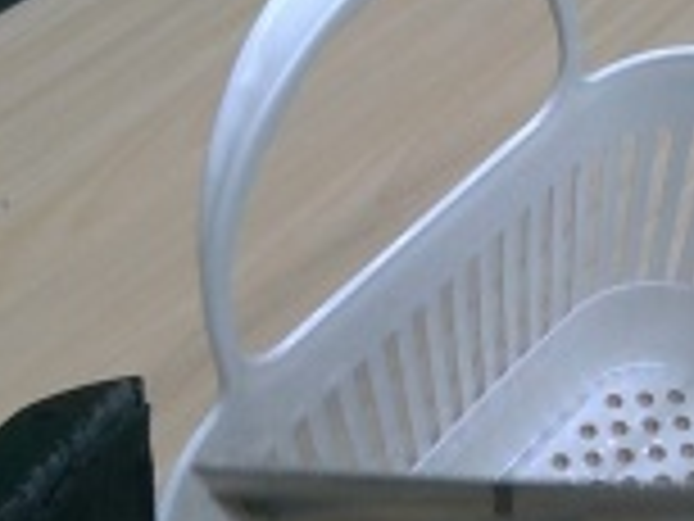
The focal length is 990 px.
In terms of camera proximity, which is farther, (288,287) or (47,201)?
(47,201)

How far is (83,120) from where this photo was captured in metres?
0.36

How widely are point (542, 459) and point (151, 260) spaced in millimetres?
140

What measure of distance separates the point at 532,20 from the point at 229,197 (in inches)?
10.34

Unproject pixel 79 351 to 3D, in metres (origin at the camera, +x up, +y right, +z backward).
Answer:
(-0.028, -0.078, -0.300)

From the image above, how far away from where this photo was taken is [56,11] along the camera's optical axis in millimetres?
406

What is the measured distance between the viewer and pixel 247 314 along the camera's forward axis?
30.2cm

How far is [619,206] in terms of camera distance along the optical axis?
225mm

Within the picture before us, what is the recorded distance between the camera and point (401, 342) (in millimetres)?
192

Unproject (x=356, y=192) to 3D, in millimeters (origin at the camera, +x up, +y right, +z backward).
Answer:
(21, 4, -328)

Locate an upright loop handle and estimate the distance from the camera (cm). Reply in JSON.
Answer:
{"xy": [269, 115], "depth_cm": 13.5}

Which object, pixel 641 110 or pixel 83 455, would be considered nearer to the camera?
pixel 83 455

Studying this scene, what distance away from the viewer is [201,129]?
1.166 ft

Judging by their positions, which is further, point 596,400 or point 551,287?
point 596,400

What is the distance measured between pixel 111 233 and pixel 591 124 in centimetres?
17.9

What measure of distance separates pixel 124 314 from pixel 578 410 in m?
0.14

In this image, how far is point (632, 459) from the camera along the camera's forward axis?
0.25 m

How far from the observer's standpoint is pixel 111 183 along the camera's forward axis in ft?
1.13
